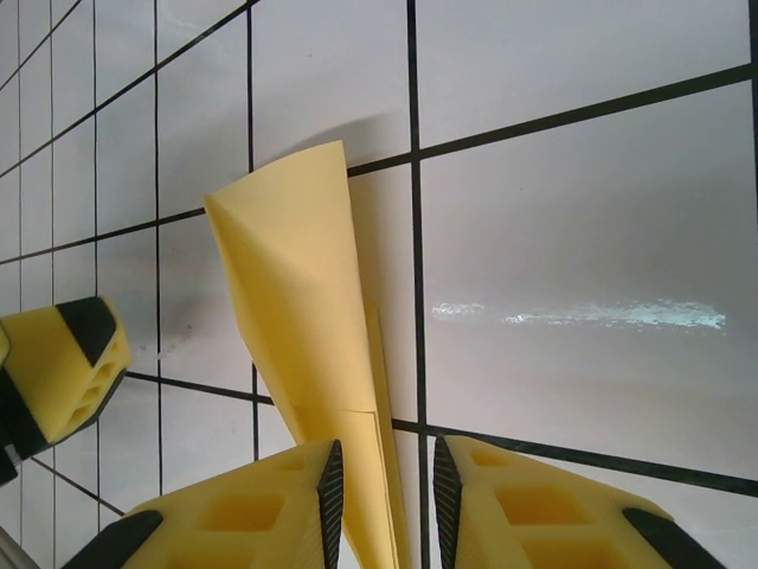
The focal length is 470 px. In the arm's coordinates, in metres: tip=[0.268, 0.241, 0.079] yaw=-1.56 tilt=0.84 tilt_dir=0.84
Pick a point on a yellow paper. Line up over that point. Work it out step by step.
Yellow paper: at (282, 219)
Spot straight below the gripper: (528, 408)
Error right in the picture ~ -0.097 m
Error up in the picture ~ 0.072 m
Picture right, in the arm's axes = (cos(yaw), sin(yaw)) = (cos(-1.56), sin(-1.56)) = (0.011, -1.000)
Picture up, in the arm's axes = (-sin(yaw), cos(yaw)) = (1.000, 0.011)
Move = error right * picture right + error up * picture up = -0.097 * (0.011, -1.000) + 0.072 * (1.000, 0.011) = (0.071, 0.098) m
Target = tip + move = (0.268, 0.241) + (0.071, 0.098) = (0.339, 0.339) m
Distance to move = sqrt(0.071**2 + 0.098**2) = 0.121 m
Already lined up (within 0.02 m)? 0.121 >= 0.02, so no
